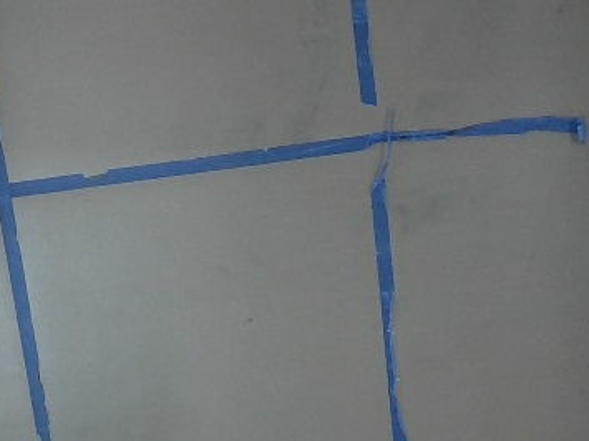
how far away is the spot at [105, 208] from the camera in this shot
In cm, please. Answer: Approximately 49.7 cm.
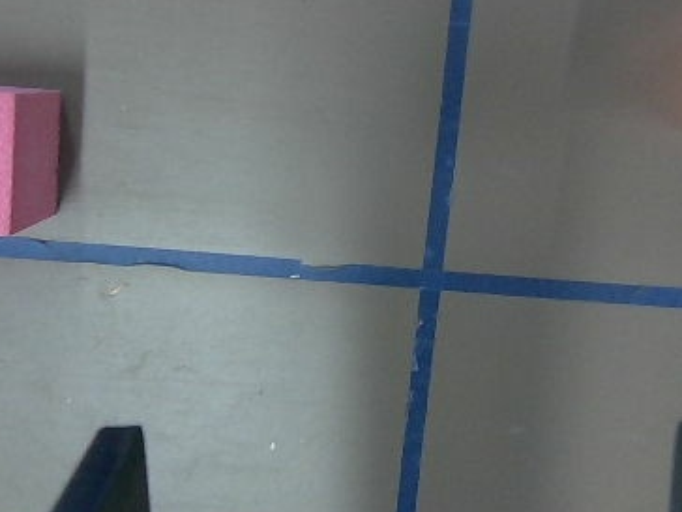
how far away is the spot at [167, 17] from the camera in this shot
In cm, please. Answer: Approximately 40.2 cm.
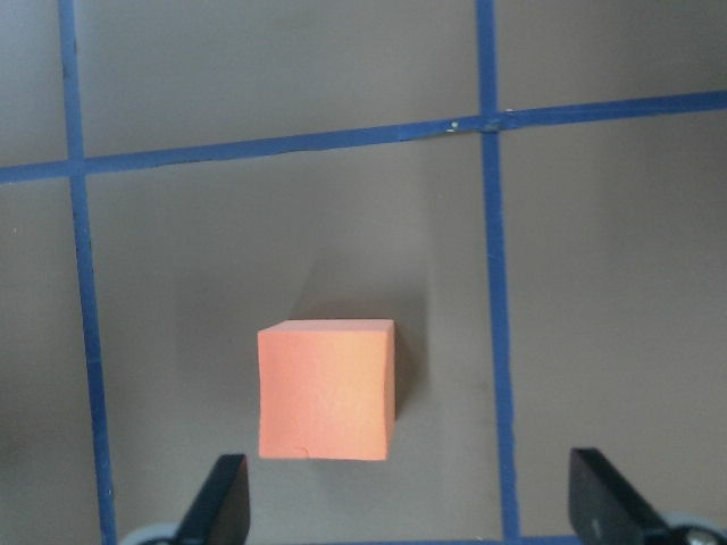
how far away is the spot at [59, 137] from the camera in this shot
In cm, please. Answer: Approximately 31.6 cm.
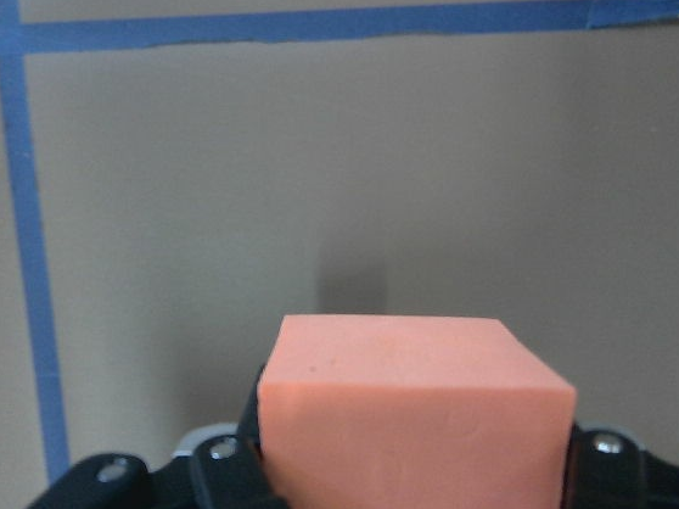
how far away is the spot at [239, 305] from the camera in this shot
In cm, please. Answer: Approximately 20.2 cm.
